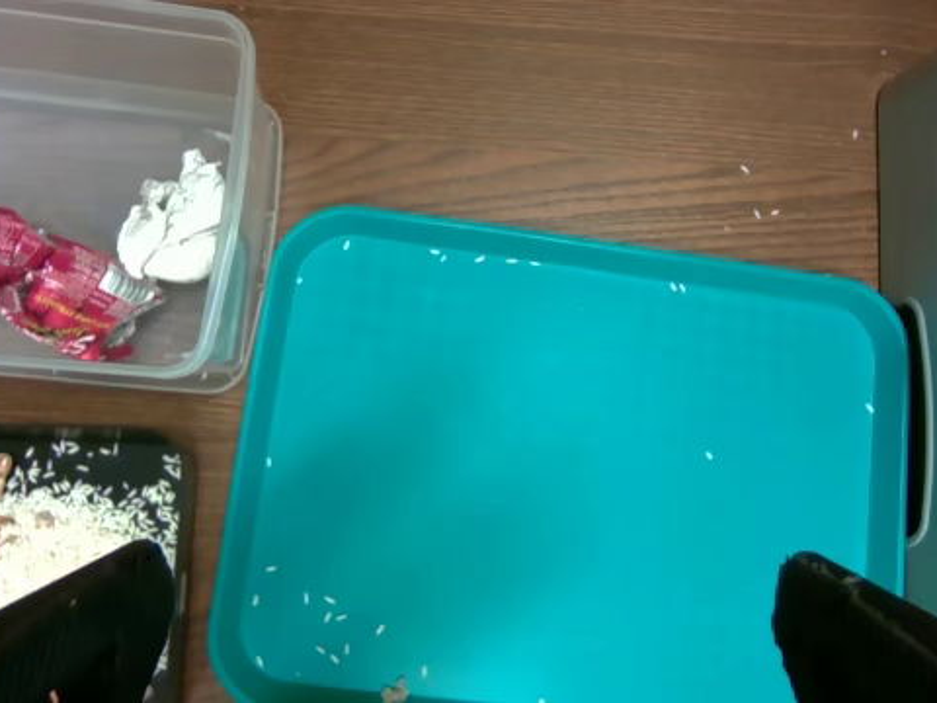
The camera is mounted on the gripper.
how far from the red wrapper are the gripper tips right now
Reply in plain English. -> It measures 37.6 centimetres.
What distance is the white tissue from the robot's fingertips? Reply in plain English. -> Estimated at 33.1 centimetres.
